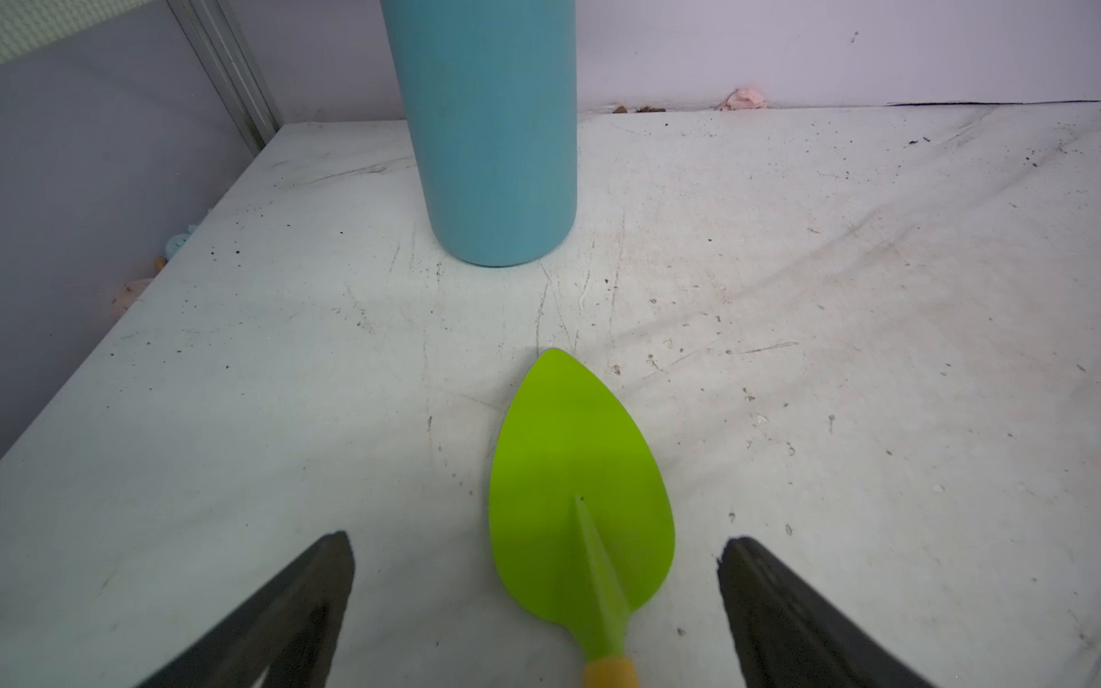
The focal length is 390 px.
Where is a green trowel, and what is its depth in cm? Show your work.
Position in the image: (573, 465)
Opposite edges: (489, 518), (672, 518)
Apparent size = 672 - 489 = 183 px
True size ≈ 7.1 cm
Distance = focal length × true size / apparent size = 390 × 7.1 / 183 = 15.1 cm
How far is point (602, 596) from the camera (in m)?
0.132
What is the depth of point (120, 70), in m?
0.266
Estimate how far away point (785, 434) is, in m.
0.175
